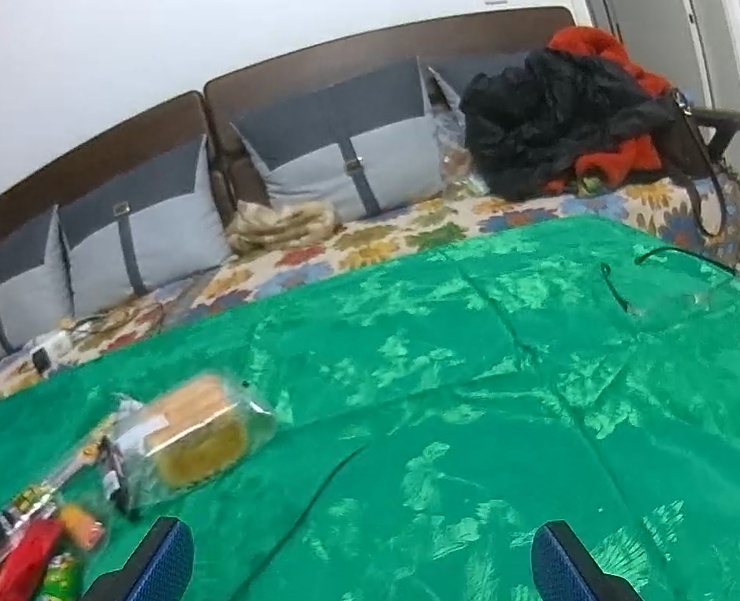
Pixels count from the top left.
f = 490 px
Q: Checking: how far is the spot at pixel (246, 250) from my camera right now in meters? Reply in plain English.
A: Its depth is about 1.37 metres.
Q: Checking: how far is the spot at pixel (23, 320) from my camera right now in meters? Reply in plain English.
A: Its depth is about 1.34 metres.
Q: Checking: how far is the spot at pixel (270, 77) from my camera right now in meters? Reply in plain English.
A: Its depth is about 1.43 metres.
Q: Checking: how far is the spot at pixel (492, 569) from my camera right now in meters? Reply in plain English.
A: Its depth is about 0.20 metres.
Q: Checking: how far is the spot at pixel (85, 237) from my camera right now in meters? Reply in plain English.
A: Its depth is about 1.35 metres.
